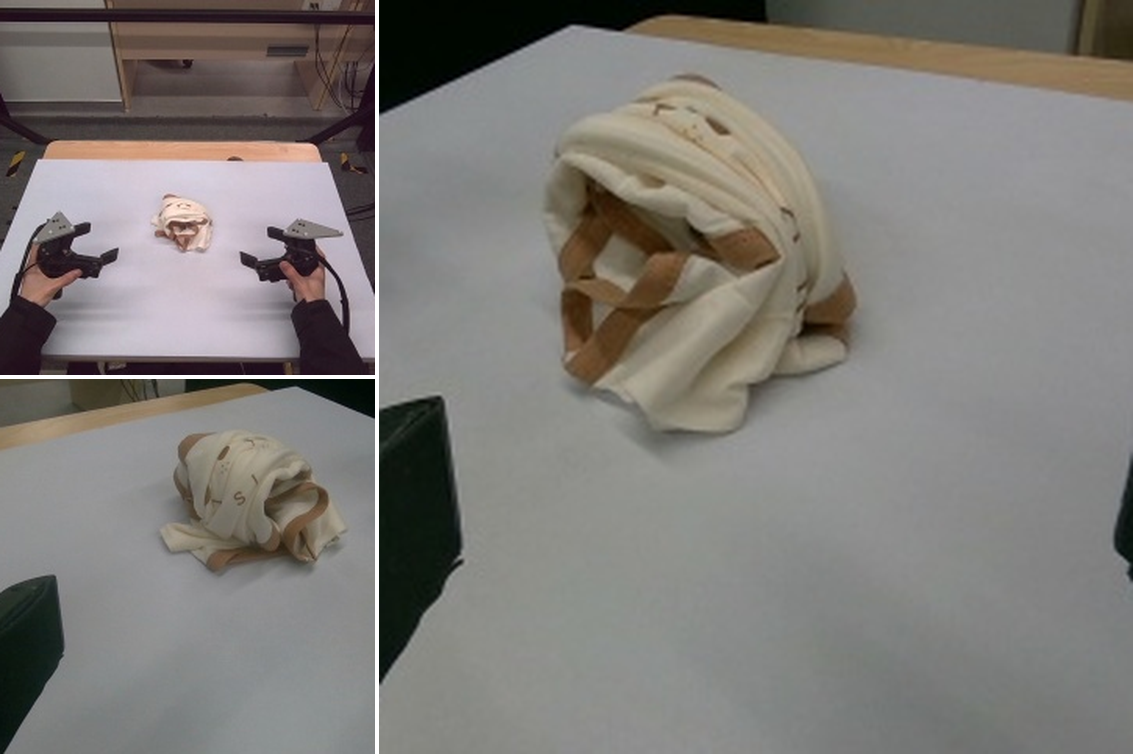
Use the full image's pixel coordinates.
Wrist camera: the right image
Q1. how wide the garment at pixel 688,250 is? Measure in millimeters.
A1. 96 mm.

